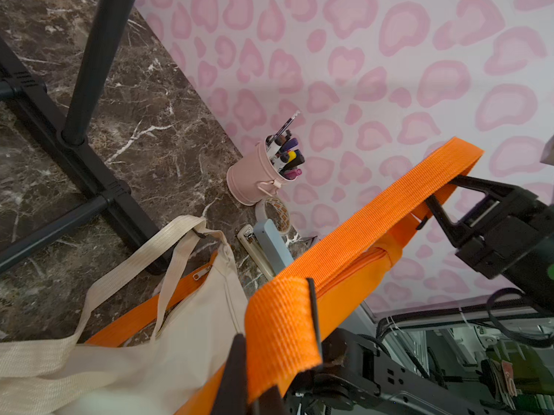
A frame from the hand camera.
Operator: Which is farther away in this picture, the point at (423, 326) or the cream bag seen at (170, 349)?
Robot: point at (423, 326)
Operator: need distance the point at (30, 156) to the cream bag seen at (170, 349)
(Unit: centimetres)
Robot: 27.4
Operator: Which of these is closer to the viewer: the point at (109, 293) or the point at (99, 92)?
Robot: point at (99, 92)
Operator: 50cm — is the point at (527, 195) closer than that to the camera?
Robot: Yes.
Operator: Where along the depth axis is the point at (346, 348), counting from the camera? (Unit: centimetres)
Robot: 36.4
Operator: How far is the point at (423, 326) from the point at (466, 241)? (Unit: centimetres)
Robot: 50.6
